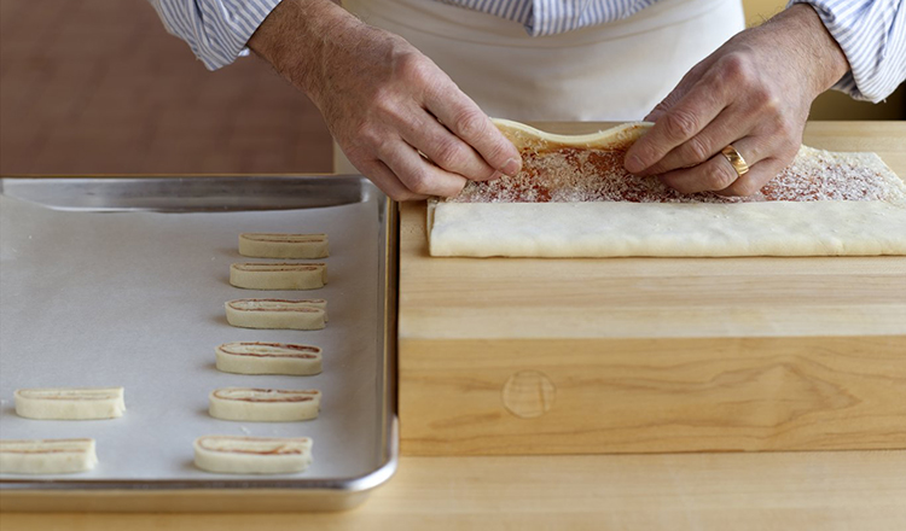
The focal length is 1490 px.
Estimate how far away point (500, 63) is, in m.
1.36
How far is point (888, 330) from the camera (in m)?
0.98
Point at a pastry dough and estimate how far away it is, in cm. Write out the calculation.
Location: (253, 454)
Opposite edges: (195, 454), (311, 455)
Apparent size = √((311 - 195)² + (455 - 454)²) = 116 px
Real size ≈ 7.3 cm
Distance = focal length · real size / apparent size = 1490 · 7.3 / 116 = 93.8 cm
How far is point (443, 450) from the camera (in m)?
0.99
